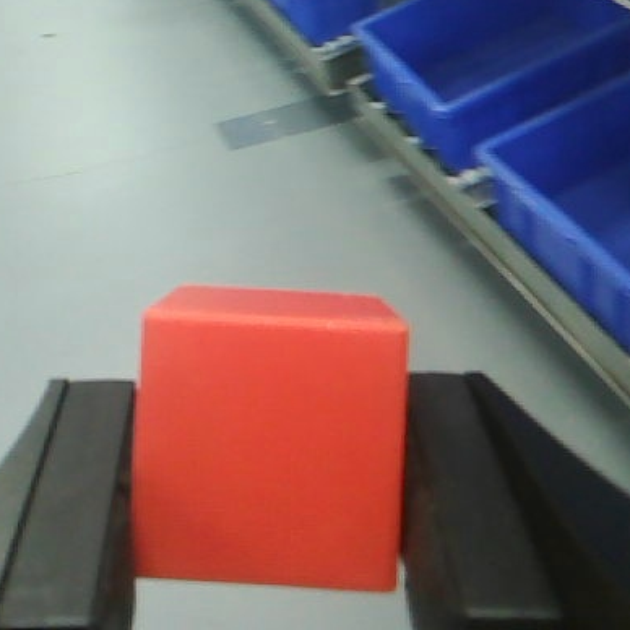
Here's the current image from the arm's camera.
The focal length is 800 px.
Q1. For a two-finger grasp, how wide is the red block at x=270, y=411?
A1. The width of the red block at x=270, y=411 is 3.5 cm.

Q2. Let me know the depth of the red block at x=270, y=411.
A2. Looking through the camera, the red block at x=270, y=411 is about 10.5 cm away.

